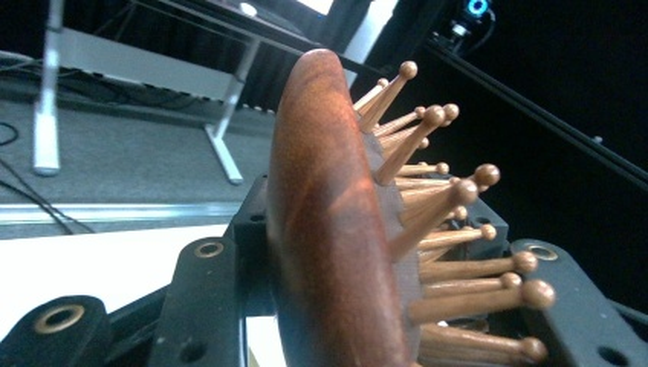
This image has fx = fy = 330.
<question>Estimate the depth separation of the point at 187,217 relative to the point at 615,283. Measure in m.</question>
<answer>0.39 meters</answer>
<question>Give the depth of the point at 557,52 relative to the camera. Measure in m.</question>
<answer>1.02 meters</answer>
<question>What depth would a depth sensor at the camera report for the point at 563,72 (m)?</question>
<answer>1.01 meters</answer>
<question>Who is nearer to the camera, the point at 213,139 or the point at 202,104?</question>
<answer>The point at 213,139</answer>
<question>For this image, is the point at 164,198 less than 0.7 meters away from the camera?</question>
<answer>No</answer>
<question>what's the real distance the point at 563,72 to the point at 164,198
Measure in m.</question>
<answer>1.47 meters</answer>
